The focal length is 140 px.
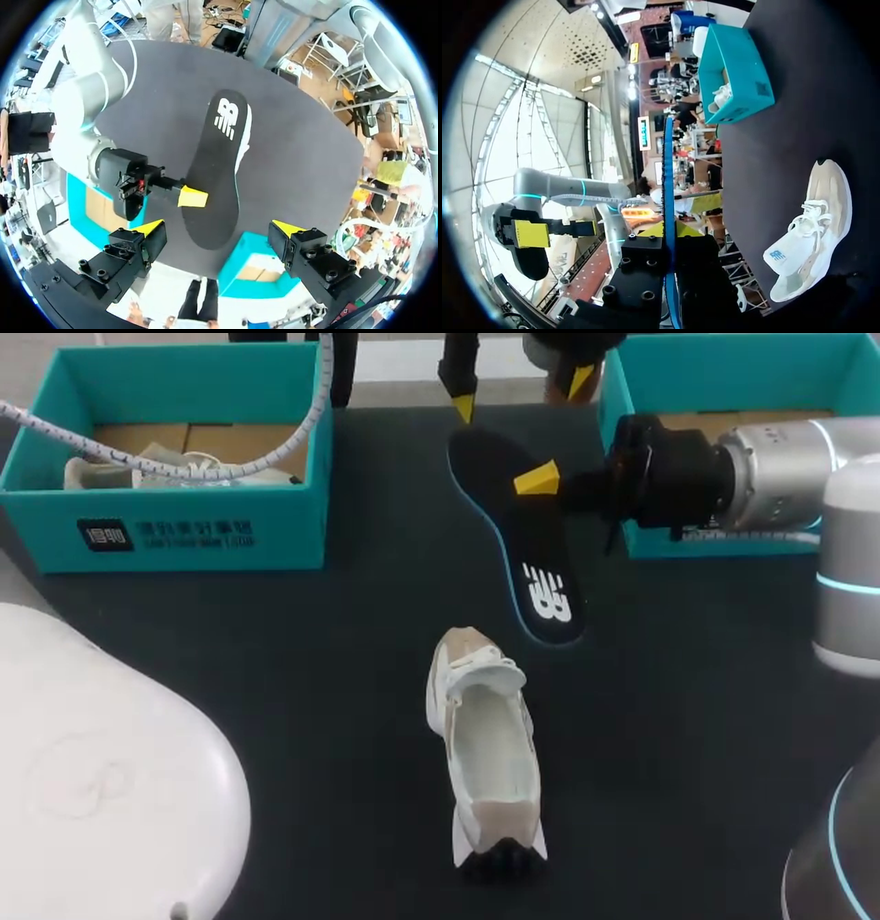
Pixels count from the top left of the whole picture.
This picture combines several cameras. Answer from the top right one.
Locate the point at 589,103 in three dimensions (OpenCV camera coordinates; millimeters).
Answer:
(-3592, -2846, 5152)

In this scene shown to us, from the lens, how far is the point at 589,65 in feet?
13.332

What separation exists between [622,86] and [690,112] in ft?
14.951

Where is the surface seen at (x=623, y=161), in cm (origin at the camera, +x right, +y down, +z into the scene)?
(-227.5, -31.4, 666.1)

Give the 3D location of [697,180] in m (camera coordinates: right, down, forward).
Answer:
(0.509, 0.230, 2.753)

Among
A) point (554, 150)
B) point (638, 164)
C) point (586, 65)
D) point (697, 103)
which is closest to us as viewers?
point (697, 103)

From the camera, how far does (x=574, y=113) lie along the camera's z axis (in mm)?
4504

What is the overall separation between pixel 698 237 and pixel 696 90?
4.851 m

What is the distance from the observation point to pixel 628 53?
4547 millimetres

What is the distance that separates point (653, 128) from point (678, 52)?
390.8cm

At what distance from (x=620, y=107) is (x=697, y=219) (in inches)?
219.87

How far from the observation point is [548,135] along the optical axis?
3.351 meters

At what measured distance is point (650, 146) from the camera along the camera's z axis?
21.768ft

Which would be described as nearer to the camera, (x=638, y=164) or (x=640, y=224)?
(x=640, y=224)

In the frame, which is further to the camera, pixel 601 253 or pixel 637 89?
pixel 637 89

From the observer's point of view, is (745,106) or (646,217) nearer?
(745,106)

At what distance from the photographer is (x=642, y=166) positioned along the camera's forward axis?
7187mm

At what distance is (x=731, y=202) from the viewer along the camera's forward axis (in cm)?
76.6

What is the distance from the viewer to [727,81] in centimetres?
58.5

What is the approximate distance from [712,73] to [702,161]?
2153 mm

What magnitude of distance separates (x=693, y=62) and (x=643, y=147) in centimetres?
451.6

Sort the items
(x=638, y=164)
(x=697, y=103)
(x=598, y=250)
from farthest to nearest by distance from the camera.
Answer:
1. (x=638, y=164)
2. (x=598, y=250)
3. (x=697, y=103)

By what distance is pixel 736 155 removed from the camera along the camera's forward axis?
650mm
